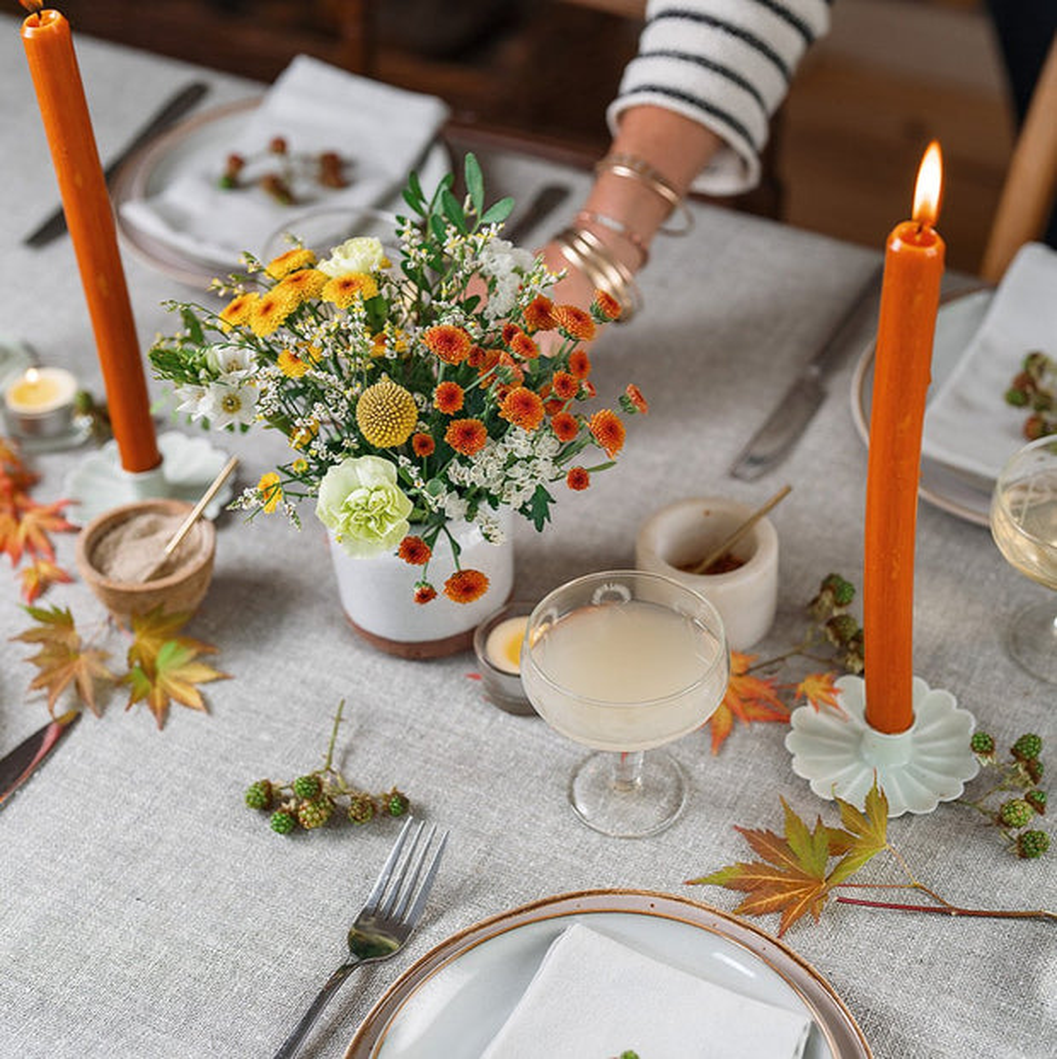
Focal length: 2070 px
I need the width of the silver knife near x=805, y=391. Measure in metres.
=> It measures about 0.021 m.
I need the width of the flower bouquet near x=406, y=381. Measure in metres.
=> It measures about 0.242 m.
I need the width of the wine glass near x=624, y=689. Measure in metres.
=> It measures about 0.100 m.
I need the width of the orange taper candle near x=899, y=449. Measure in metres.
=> It measures about 0.021 m.
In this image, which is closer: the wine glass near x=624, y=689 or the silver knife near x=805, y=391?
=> It looks like the wine glass is nearer.
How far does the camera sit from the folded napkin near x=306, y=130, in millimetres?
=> That's 1477 mm.
